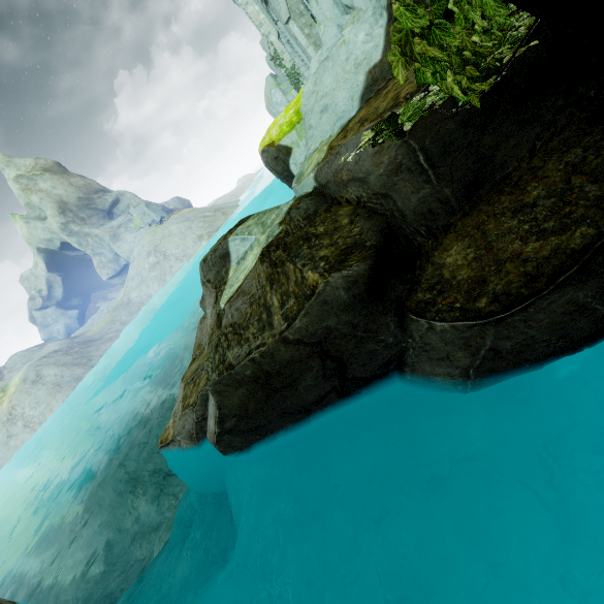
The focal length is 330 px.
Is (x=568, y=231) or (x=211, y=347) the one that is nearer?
(x=568, y=231)

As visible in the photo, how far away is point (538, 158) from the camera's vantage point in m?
2.85

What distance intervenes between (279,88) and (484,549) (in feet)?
165

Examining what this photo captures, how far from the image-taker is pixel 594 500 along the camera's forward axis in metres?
2.30

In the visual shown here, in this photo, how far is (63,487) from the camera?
23281 millimetres

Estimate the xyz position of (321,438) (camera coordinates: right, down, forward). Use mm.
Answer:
(253, 1811, 4472)

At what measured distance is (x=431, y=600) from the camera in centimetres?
254

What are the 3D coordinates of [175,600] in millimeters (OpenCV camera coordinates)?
(-2325, 5427, 6134)

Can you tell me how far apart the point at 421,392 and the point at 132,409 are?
28398 millimetres

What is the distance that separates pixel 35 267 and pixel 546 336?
83.3 meters

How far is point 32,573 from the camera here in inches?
835

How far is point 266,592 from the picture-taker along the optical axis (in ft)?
11.5

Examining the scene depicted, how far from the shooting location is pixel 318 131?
5.27m

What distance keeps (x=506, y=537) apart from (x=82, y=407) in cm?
3294

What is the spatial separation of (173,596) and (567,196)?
856 centimetres

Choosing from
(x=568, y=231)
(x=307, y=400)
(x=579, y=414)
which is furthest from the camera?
(x=307, y=400)

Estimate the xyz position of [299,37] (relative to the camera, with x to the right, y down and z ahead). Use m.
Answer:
(-0.23, -23.73, 28.91)

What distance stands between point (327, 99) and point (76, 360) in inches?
1491

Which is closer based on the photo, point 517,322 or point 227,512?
point 517,322

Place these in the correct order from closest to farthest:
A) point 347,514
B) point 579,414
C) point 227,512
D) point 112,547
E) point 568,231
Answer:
point 568,231 < point 579,414 < point 347,514 < point 227,512 < point 112,547

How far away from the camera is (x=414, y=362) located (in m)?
3.31

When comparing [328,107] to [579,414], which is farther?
[328,107]

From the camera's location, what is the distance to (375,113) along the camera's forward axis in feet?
11.8
